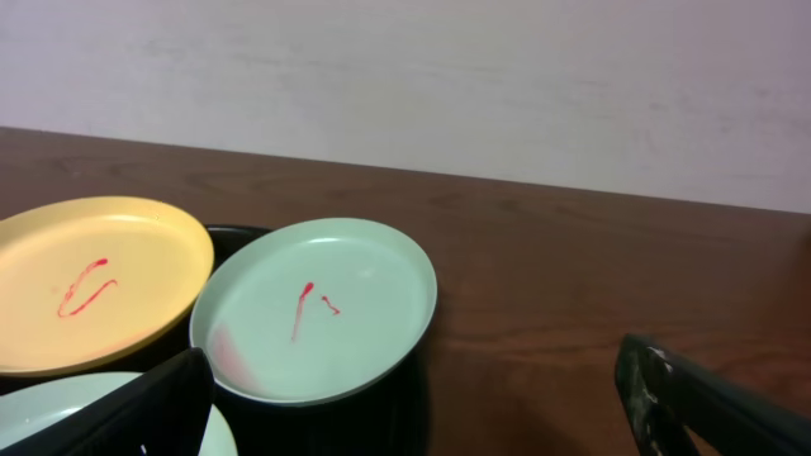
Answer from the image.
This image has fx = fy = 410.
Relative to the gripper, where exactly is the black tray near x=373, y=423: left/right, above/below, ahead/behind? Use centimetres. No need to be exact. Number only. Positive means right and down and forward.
(-2, +15, +11)
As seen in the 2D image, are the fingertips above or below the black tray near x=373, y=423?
above
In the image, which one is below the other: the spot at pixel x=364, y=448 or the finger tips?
the spot at pixel x=364, y=448
